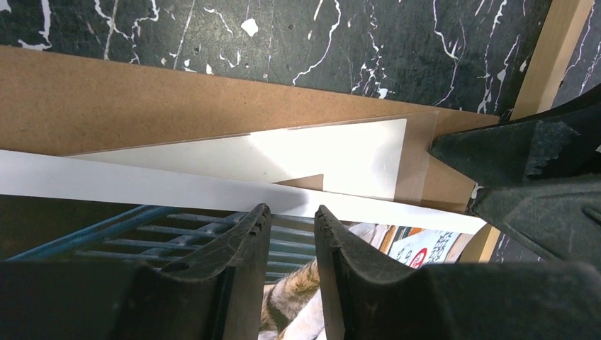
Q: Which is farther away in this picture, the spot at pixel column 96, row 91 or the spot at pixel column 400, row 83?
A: the spot at pixel column 400, row 83
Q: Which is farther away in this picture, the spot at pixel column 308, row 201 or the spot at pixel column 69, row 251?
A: the spot at pixel column 308, row 201
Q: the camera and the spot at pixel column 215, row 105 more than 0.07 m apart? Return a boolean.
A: true
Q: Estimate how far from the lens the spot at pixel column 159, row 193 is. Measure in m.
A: 0.124 m
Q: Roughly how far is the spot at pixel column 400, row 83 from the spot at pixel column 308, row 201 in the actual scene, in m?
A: 0.079 m
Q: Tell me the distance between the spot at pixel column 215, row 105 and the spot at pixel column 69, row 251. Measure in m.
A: 0.079 m
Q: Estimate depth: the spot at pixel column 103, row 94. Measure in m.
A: 0.104 m
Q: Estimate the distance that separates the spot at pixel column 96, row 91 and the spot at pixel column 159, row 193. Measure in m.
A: 0.044 m
